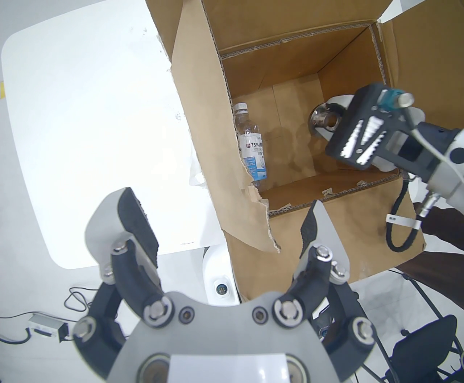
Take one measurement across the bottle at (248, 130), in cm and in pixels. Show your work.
Physical span ≈ 15.9 cm
Endpoints: (243, 102), (257, 181)
Apparent span = √((257 - 243)² + (181 - 102)²) = 80 px
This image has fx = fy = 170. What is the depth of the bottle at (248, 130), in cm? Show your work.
Depth = focal length × physical span / apparent span = 170 × 15.9 / 80 = 33.8 cm
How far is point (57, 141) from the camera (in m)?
0.375
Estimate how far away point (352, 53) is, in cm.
27.2
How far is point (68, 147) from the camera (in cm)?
37.9
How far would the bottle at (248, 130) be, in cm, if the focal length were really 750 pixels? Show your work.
Depth = focal length × physical span / apparent span = 750 × 15.9 / 80 = 149.1 cm
